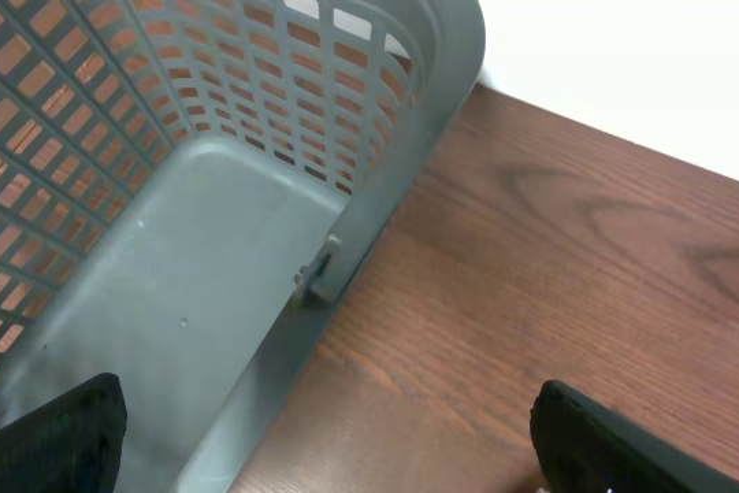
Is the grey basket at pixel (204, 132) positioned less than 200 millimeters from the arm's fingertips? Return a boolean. False
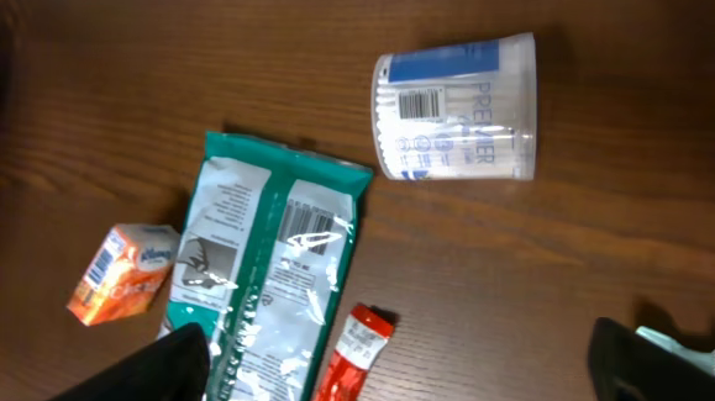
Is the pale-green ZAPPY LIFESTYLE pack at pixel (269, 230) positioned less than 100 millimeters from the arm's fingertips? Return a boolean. False
